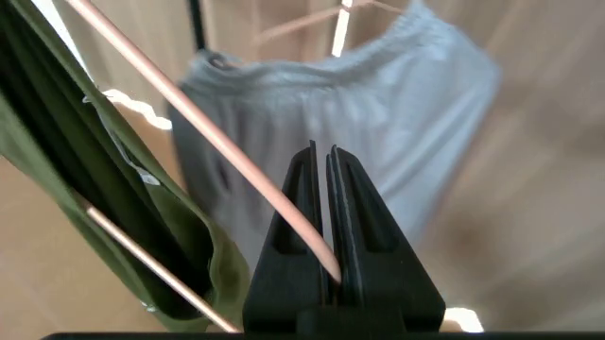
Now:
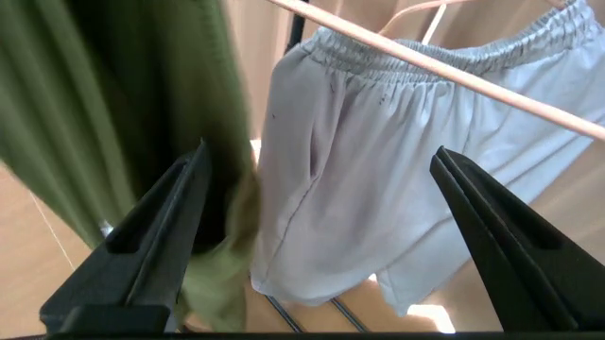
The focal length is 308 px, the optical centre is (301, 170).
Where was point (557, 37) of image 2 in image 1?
[405, 39]
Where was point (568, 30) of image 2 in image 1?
[413, 32]
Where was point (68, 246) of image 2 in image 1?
[37, 288]
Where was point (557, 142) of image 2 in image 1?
[446, 121]
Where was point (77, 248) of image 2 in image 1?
[47, 289]
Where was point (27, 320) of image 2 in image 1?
out of view
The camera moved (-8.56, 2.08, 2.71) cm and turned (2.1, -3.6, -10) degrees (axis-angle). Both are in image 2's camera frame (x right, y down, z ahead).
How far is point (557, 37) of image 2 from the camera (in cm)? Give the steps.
In image 1: (405, 39)
Lens distortion: small
With the camera's turn undone = (405, 39) rotated by (-2.1, 3.6, 10) degrees = (446, 71)
Shift in x = 446 − 557 = -111 px
Pixels from centre = 446 − 301 = 145 px
Depth = (focal length × move right − pixels from centre × move ahead) / shift = (308 × (-8.56) − 145 × 2.71) / (-111) = (-2636.48 − 392.95) / (-111) = -3029.43 / (-111) = 27.3 cm
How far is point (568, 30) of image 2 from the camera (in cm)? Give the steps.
In image 1: (413, 32)
Lens distortion: small
With the camera's turn undone = (413, 32) rotated by (-2.1, 3.6, 10) degrees = (455, 65)
Shift in x = 455 − 568 = -113 px
Pixels from centre = 455 − 301 = 154 px
Depth = (focal length × move right − pixels from centre × move ahead) / shift = (308 × (-8.56) − 154 × 2.71) / (-113) = (-2636.48 − 417.34) / (-113) = -3053.82 / (-113) = 27.0 cm
